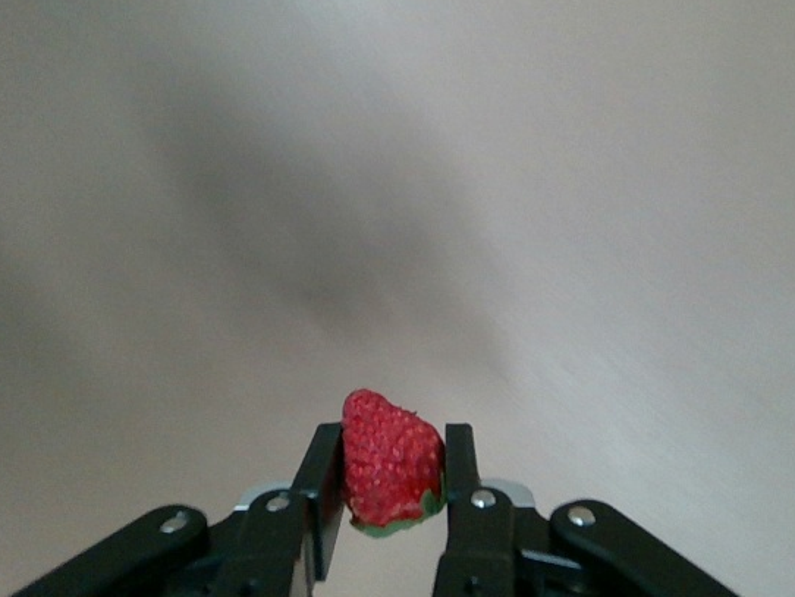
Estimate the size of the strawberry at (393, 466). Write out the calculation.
Actual size ≈ 2.9 cm
Edges: (391, 402), (395, 524)
Size in the image = √((395 − 391)² + (524 − 402)²) = 122 px
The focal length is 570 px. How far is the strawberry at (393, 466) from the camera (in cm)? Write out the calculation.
Distance = focal length × actual size ÷ size in the image = 570 × 2.9 ÷ 122 = 13.5 cm
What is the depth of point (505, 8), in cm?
25.9
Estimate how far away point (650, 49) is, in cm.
25.5
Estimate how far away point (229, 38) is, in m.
0.266
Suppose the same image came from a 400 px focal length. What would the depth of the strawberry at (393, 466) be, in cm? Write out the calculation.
Distance = focal length × actual size ÷ size in the image = 400 × 2.9 ÷ 122 = 9.5 cm
